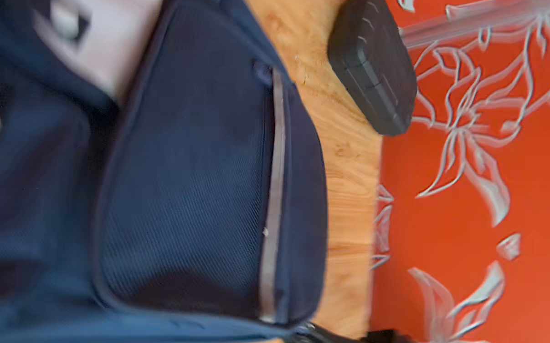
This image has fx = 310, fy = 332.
Of pixel 166,183 and pixel 485,112, the one in front from the camera's view is pixel 166,183.
The distance from pixel 69,209 to pixel 438,285 is 28 in.
The scene depth at pixel 17,72 is 7 in.
Out of pixel 516,18 and pixel 69,209, the one further from the camera is pixel 516,18.
In this image, the depth of pixel 147,42 is roughly 9 in.
